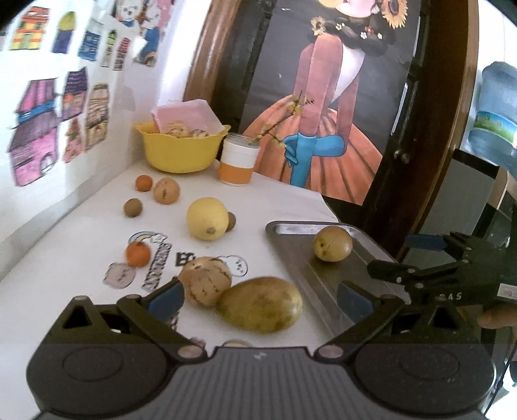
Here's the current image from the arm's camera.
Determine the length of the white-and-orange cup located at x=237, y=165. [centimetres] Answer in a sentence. In the real world, the longest dimension of the white-and-orange cup located at x=237, y=165 is about 11.1 centimetres.
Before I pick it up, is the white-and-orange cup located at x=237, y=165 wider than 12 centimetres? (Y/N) N
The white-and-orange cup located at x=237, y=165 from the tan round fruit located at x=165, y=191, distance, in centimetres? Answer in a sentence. The segment joining the white-and-orange cup located at x=237, y=165 and the tan round fruit located at x=165, y=191 has a length of 19.1 centimetres.
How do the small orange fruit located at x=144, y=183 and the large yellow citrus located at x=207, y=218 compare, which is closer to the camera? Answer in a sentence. Weighing the small orange fruit located at x=144, y=183 against the large yellow citrus located at x=207, y=218 for camera distance, the nearer is the large yellow citrus.
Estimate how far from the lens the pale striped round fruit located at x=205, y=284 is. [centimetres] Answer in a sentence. The picture puts the pale striped round fruit located at x=205, y=284 at a depth of 19.4 centimetres.
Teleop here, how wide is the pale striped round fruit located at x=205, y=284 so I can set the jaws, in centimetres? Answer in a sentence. The width of the pale striped round fruit located at x=205, y=284 is 4.1 centimetres.
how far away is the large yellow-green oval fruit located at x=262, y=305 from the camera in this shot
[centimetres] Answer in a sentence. The range from the camera to the large yellow-green oval fruit located at x=262, y=305 is 18.2 centimetres.
